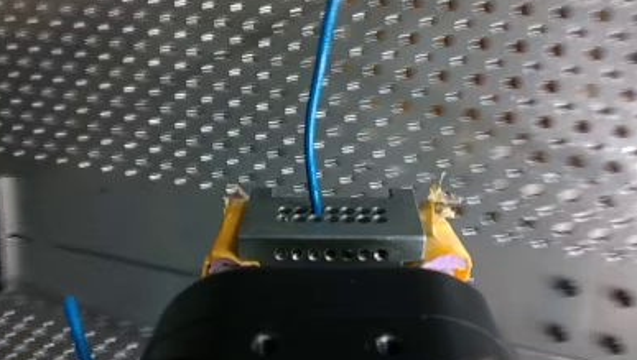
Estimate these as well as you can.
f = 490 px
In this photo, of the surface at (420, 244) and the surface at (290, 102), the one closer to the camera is the surface at (420, 244).
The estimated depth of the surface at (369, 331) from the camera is 73mm.
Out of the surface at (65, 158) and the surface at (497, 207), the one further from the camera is the surface at (65, 158).
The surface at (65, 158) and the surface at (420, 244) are 345mm apart.
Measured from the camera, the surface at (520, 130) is 283mm away.
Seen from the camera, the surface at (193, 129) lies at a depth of 343mm.
